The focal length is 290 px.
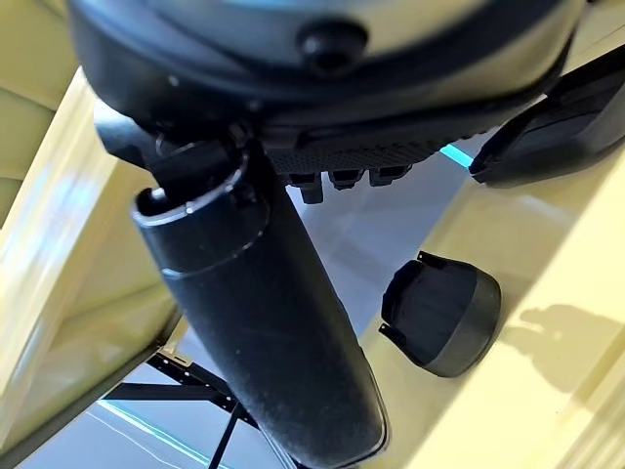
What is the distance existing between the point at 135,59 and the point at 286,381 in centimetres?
6.4

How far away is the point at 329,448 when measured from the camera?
75 millimetres

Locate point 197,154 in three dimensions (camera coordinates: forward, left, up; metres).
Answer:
(0.052, 0.020, 0.016)

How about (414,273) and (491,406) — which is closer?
(491,406)

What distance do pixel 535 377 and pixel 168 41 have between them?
31.3 centimetres

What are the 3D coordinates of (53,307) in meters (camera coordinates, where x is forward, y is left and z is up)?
(0.205, 0.181, -0.045)

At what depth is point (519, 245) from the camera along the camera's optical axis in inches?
13.58

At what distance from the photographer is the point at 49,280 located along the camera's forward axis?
0.198 m

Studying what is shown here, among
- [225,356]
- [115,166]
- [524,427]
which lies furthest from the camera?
[524,427]

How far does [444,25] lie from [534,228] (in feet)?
1.235

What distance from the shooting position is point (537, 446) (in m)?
0.209

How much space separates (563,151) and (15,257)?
1.637 feet

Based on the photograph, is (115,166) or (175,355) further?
(175,355)

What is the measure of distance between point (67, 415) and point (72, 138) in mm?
400

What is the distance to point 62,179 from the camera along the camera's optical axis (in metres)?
0.190

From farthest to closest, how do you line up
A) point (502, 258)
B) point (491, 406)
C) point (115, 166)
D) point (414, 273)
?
point (414, 273), point (502, 258), point (491, 406), point (115, 166)

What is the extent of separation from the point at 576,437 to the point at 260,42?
0.282m

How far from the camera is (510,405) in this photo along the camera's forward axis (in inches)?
9.68

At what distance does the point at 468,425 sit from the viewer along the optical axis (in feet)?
0.892

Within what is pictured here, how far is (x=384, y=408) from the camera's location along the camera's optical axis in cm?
8.4

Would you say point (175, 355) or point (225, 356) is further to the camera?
point (175, 355)

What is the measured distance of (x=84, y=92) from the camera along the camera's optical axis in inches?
7.23

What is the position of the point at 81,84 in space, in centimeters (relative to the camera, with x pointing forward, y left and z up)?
(18.4, 14.4, 9.9)
